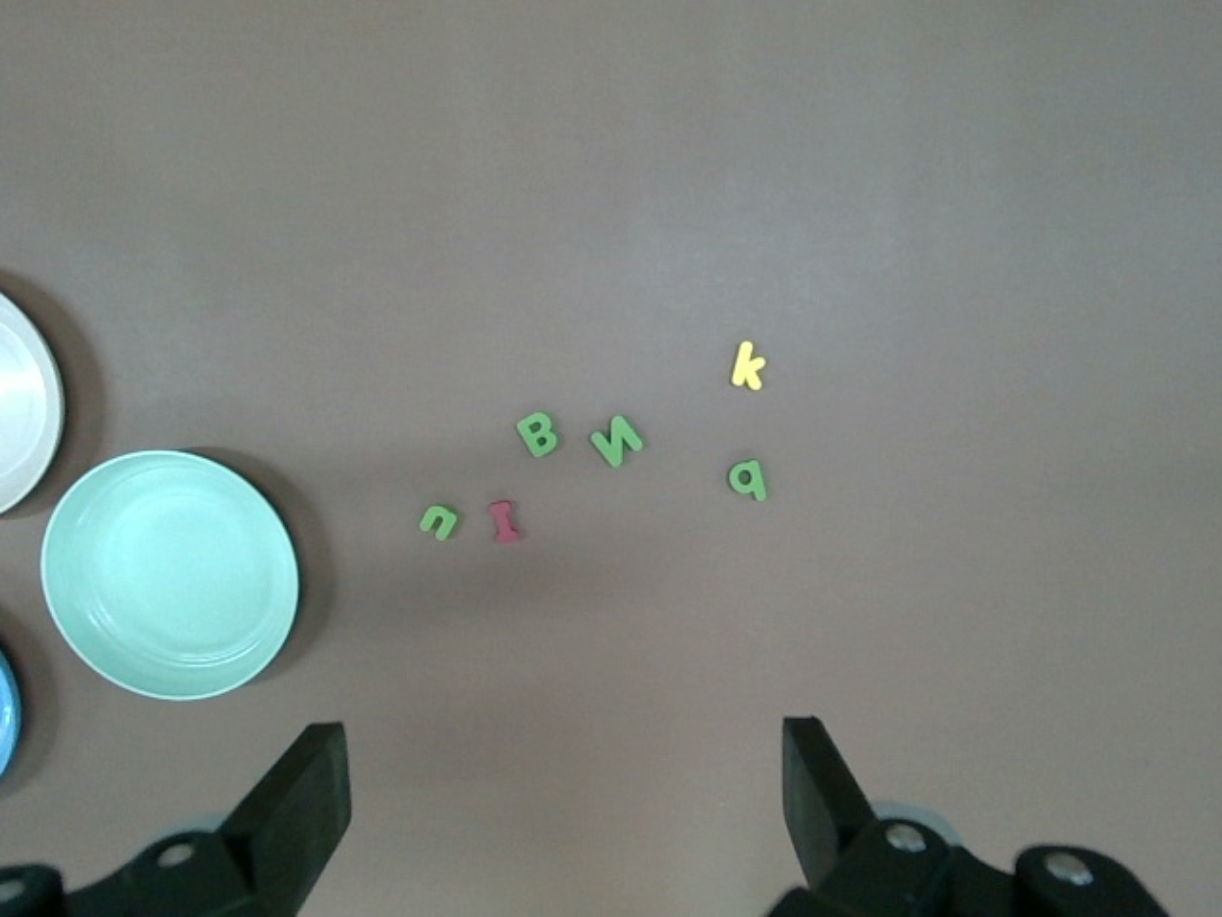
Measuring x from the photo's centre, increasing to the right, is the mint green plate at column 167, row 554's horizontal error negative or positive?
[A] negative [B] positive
[A] negative
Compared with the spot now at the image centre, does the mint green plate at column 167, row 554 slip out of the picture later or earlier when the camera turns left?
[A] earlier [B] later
[B] later
